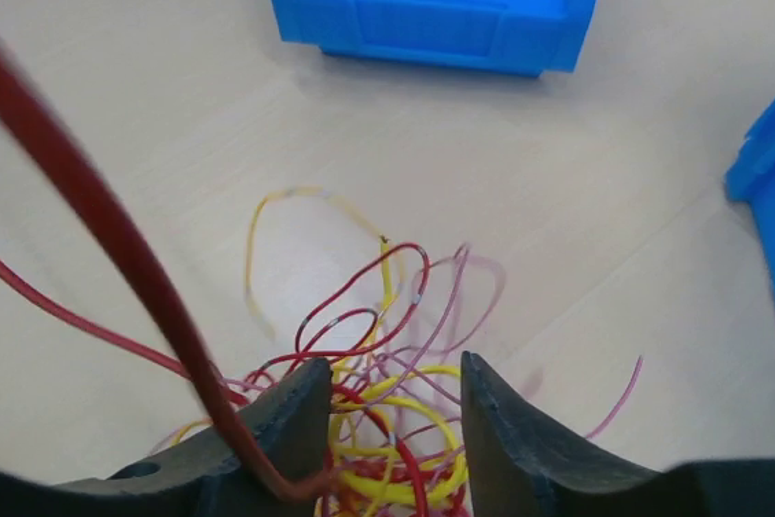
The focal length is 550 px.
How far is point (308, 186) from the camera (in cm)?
27.4
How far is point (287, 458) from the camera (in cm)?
8.9
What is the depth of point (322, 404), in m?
0.12
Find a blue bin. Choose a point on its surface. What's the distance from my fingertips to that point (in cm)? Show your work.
Where the fingertips would meet: at (394, 368), depth ≈ 14.9 cm
Blue bin: at (500, 18), depth ≈ 24.9 cm
Ahead = object depth - fingertip depth = 24.9 - 14.9 = 10.0 cm
Right of the fingertips ≈ 4.6 cm
Down from the fingertips ≈ -14.8 cm
Distance = √(ahead² + right² + down²) = √(10.0² + 4.6² + (-14.8)²) = 18.4 cm
